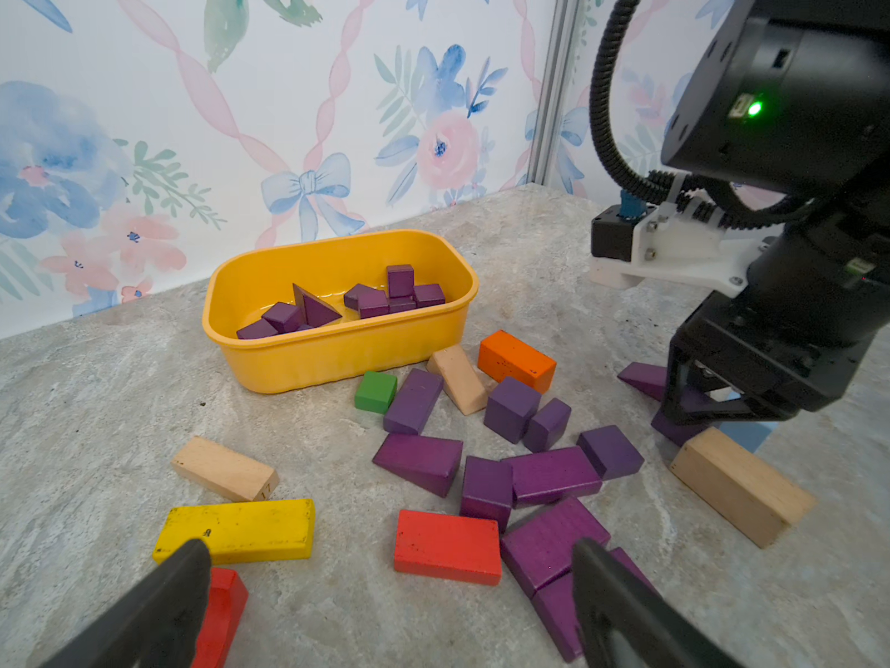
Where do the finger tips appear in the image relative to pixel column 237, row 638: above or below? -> Above.
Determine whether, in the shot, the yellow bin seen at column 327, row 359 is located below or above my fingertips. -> Above.
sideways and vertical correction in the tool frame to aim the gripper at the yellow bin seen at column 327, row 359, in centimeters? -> 5.4 centimetres left and 6.8 centimetres down.
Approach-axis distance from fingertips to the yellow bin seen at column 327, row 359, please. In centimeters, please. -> 21.1 centimetres.
